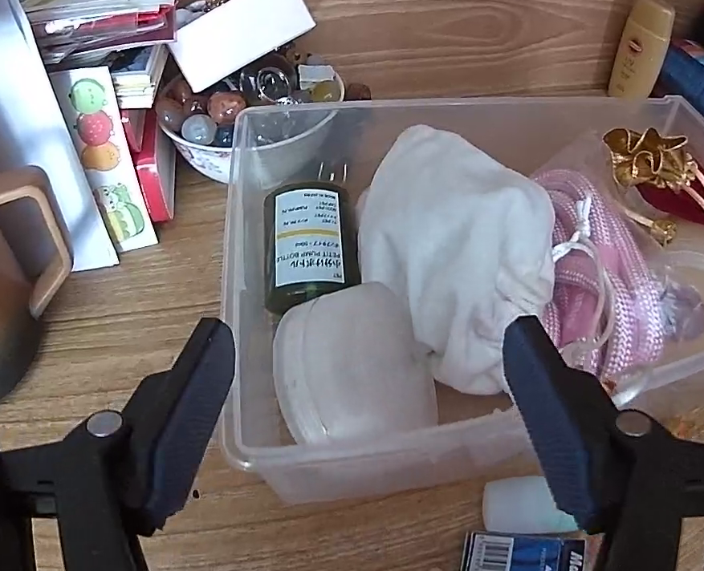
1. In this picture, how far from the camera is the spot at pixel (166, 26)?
18.8 centimeters
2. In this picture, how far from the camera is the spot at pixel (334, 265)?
19.5 centimeters
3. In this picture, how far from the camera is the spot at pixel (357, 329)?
15.6 centimeters
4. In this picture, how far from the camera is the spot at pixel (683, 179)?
17.3 centimeters
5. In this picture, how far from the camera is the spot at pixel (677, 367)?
13.1 centimeters
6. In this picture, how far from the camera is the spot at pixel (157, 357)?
21.8 centimeters
